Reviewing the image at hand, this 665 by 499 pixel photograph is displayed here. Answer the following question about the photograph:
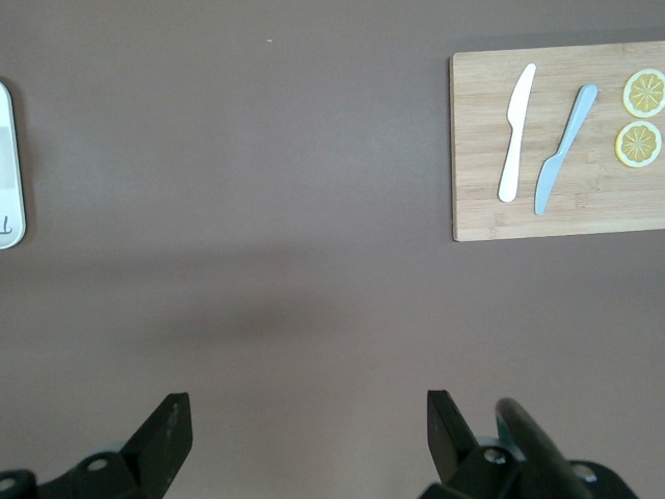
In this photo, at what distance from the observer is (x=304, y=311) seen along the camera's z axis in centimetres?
55.2

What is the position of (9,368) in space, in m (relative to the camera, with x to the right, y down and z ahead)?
(-0.453, 0.163, 0.555)

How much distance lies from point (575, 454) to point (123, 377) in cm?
66.8

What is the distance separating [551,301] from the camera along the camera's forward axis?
558mm

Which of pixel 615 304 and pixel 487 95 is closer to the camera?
pixel 487 95

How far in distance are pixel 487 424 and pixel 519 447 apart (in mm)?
525

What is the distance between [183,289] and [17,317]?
232 mm

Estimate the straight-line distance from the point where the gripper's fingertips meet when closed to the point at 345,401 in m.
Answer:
0.438

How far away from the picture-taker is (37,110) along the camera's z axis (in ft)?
1.665

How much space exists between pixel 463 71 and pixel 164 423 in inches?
20.20

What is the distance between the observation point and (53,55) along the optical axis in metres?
0.499

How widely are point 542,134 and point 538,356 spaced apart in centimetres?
30.5

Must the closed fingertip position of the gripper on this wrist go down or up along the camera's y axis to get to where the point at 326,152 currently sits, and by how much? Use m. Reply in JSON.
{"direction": "up", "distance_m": 0.188}

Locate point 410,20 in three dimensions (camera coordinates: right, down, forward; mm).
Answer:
(96, -290, 502)

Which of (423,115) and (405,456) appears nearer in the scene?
(423,115)

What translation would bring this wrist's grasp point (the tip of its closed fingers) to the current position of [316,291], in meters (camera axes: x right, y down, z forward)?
(-0.015, -0.005, 0.385)

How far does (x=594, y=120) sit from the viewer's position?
20.06 inches

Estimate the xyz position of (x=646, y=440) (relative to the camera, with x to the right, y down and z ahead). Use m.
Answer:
(0.462, 0.280, 0.591)

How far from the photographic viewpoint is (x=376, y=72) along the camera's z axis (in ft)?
1.674

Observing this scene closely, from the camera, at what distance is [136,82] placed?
1.659ft

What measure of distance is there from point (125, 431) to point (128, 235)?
0.933 ft

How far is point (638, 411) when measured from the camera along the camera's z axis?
584 millimetres

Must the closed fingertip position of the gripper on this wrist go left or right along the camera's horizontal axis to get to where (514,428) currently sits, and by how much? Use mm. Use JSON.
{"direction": "right", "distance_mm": 72}

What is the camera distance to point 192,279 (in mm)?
543

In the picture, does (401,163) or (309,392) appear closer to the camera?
(401,163)
